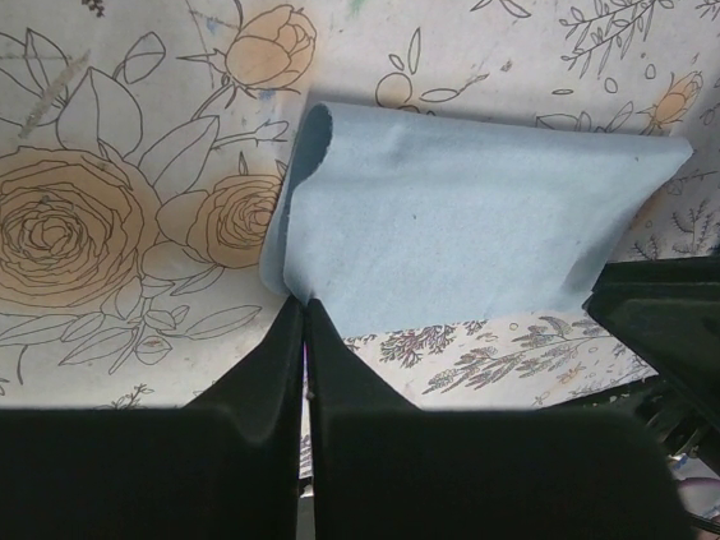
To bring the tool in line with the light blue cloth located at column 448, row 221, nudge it right.
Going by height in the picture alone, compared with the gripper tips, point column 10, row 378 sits lower.
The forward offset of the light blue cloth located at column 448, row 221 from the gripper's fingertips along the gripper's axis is 2.2 cm.
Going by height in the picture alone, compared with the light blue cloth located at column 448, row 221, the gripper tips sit lower.
